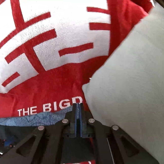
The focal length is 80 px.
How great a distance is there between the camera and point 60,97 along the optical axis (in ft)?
0.702

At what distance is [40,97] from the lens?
213mm

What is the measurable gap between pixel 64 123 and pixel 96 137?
39 mm

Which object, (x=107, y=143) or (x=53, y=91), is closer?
(x=107, y=143)

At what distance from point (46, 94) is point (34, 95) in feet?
0.143

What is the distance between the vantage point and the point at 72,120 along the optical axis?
3.21 inches

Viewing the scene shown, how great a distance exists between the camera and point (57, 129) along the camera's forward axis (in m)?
0.065

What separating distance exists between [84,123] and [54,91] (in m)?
0.164

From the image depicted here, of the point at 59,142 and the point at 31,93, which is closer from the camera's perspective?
the point at 59,142

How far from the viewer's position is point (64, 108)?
0.197 metres

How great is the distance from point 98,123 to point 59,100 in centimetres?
15.7

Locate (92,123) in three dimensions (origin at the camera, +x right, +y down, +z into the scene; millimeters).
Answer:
(12, 46, 77)

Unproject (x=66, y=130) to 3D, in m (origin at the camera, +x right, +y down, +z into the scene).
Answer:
(-0.016, 0.052, 0.070)

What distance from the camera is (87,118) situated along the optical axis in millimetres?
87

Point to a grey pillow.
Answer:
(136, 82)

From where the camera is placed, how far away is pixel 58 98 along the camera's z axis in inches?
8.39

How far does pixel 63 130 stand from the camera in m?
0.069
